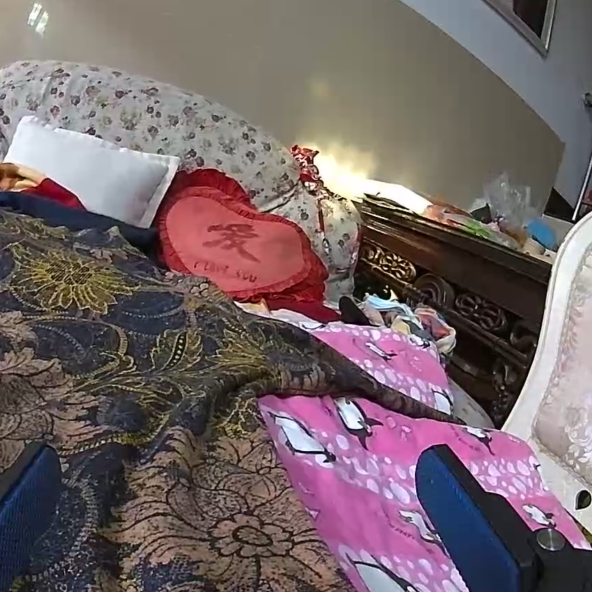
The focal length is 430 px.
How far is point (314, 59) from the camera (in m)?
1.260
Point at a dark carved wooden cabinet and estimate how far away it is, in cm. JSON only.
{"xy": [448, 288], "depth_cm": 102.4}
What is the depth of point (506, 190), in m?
1.273
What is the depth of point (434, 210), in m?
1.253
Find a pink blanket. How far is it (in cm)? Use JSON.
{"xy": [395, 482], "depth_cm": 31.9}
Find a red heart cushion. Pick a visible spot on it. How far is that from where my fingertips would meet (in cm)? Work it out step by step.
Where the fingertips would meet: at (242, 440), depth ≈ 12.9 cm
Red heart cushion: at (239, 251), depth ≈ 90.2 cm
Ahead = object depth - fingertip depth = 90.2 - 12.9 = 77.3 cm
Right of the fingertips ≈ 0.0 cm
Down from the fingertips ≈ -18.6 cm
Total distance = sqrt(ahead^2 + right^2 + down^2) = sqrt(77.3^2 + 0.0^2 + (-18.6)^2) = 79.5 cm
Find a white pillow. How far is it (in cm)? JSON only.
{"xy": [94, 175], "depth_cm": 83.9}
